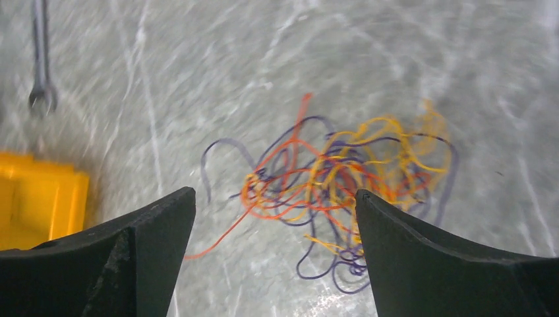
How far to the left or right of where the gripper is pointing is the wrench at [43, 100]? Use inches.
Maybe 13.4 in to the left.
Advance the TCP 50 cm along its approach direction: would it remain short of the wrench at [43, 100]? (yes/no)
No.
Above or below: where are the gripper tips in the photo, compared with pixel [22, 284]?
The gripper tips appear above pixel [22, 284] in the photo.
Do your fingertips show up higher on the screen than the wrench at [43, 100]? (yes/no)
No.
